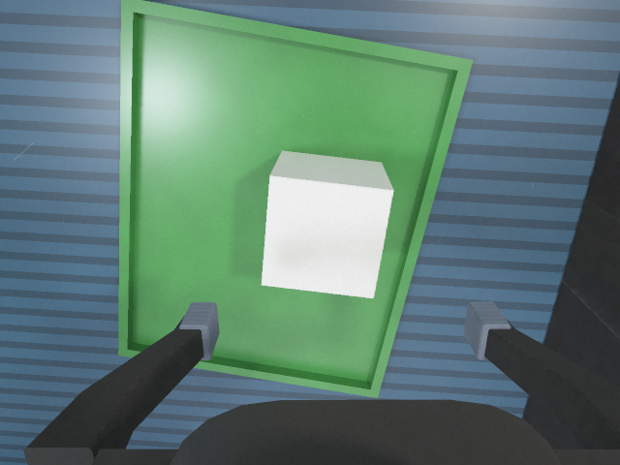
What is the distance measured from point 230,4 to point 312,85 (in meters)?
0.056

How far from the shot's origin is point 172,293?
284 millimetres

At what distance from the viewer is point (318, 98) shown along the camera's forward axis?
23.6 cm

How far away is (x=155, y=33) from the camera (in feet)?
0.748

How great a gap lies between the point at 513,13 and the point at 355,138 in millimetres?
96

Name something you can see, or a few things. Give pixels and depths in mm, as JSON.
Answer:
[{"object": "tray", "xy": [218, 166], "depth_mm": 252}, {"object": "block", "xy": [325, 224], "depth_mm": 204}]

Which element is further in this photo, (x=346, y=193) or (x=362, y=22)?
(x=362, y=22)

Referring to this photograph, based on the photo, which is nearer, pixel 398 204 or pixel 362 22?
pixel 362 22

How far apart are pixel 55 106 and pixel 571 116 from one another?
0.903 feet

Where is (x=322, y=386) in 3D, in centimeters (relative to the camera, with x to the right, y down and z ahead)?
(0.8, 10.0, 29.6)

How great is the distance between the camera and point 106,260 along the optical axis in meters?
0.281

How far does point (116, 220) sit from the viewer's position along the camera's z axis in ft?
0.887

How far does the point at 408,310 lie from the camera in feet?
0.933

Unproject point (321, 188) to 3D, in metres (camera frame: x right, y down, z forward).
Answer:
(0.005, -0.019, 0.198)

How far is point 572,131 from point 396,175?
0.308ft

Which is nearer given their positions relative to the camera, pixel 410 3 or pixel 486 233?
pixel 410 3

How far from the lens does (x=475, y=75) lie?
231 mm

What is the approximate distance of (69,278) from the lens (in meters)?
0.287
